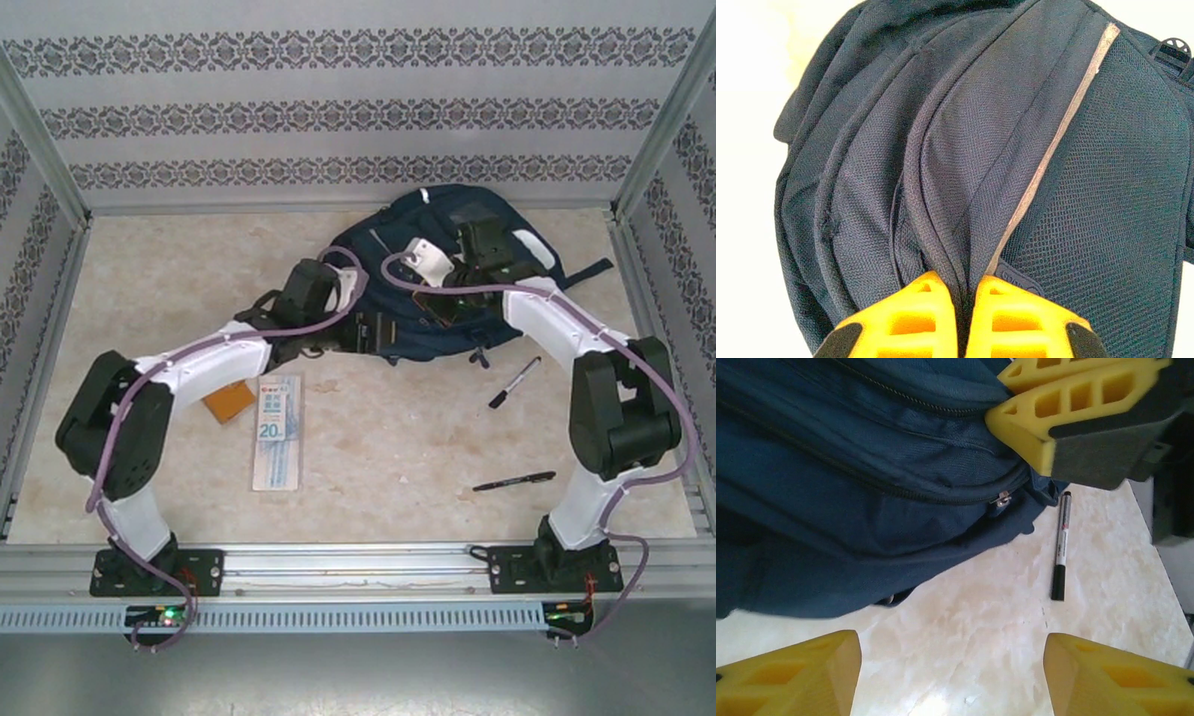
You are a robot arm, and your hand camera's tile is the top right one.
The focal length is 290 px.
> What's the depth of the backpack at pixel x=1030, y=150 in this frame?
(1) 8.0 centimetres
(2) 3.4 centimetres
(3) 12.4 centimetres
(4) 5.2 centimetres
3
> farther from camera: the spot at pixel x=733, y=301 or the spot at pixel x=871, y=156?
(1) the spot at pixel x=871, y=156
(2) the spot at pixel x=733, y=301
2
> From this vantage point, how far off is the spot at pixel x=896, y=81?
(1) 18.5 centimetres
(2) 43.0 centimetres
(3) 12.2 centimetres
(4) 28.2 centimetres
3
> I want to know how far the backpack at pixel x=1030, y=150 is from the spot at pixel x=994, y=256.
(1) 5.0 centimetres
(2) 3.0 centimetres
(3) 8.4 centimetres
1
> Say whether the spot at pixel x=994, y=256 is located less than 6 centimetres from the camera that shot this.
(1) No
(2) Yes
1
